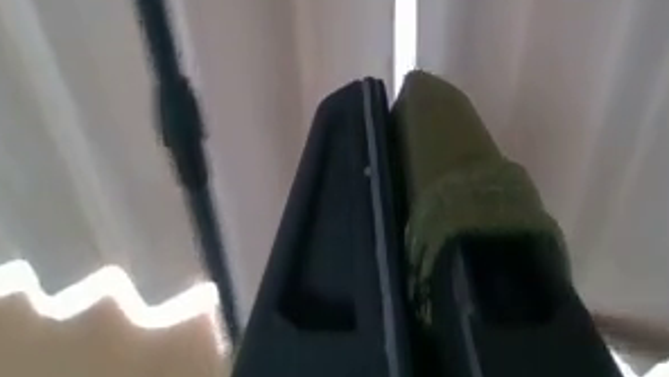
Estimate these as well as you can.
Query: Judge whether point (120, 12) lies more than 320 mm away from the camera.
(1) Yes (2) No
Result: (1)
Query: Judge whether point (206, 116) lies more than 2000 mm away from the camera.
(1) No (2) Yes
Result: (1)
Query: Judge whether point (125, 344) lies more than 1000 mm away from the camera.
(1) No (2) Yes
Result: (2)
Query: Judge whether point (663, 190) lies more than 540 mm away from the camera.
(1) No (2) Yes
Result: (2)
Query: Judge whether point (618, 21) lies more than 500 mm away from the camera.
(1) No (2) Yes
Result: (2)
